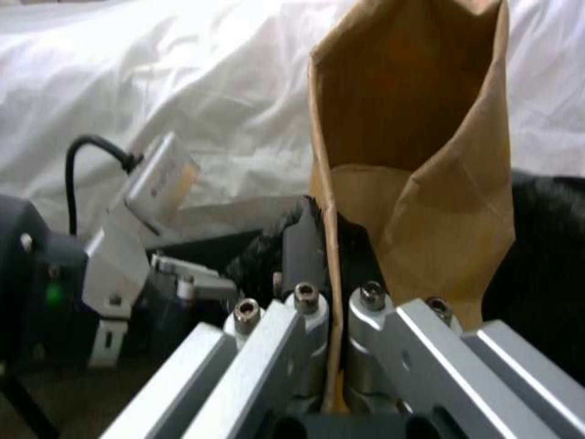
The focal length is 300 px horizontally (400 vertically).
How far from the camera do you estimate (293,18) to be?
13.39 inches

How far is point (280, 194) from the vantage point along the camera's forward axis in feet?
1.174

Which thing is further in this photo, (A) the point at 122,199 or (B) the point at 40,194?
(B) the point at 40,194

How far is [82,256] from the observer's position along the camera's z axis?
143 millimetres

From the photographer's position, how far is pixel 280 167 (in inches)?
13.93

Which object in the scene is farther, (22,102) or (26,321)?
(22,102)

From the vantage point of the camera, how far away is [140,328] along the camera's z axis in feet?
0.511

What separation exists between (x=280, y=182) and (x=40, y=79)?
28.4cm

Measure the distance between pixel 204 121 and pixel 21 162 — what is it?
0.209 meters

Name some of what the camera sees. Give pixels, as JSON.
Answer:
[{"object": "brown paper bag", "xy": [415, 182]}]

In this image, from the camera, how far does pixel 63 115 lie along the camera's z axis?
0.332 m

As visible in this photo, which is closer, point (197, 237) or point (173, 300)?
point (173, 300)

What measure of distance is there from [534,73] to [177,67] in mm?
416

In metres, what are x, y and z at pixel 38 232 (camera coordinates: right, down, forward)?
(-0.120, 0.005, 0.137)

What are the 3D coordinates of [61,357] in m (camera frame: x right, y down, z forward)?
(-0.110, 0.049, 0.138)

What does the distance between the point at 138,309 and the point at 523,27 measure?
444 millimetres

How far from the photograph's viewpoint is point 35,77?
0.333 m

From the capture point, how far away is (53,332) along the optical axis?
135mm
